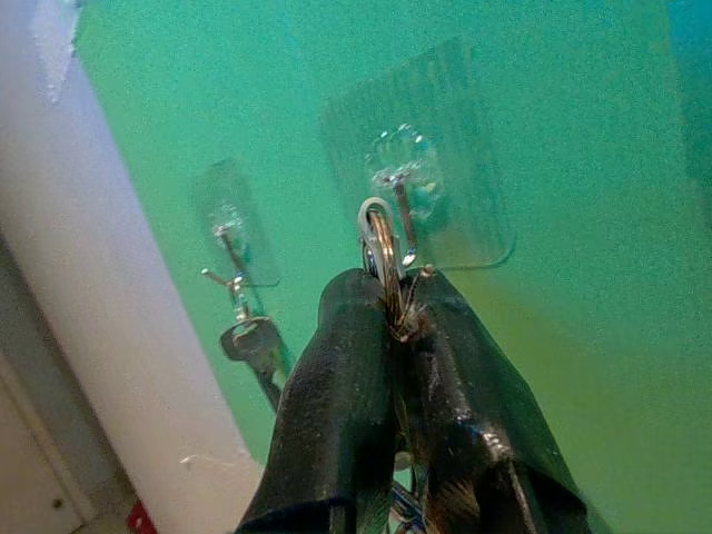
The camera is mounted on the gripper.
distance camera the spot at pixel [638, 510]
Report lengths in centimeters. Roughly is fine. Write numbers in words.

eleven centimetres

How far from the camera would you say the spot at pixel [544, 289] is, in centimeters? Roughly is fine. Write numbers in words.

ten centimetres

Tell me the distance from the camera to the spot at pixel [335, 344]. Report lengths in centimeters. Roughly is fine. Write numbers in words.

seven centimetres

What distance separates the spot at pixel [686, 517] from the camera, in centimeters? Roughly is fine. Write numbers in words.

ten centimetres

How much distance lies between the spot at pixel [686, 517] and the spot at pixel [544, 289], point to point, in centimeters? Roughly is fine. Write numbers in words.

six centimetres

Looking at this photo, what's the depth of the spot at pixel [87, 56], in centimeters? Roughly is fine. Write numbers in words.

twenty-three centimetres

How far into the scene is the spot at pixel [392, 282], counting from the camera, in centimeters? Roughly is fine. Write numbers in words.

ten centimetres

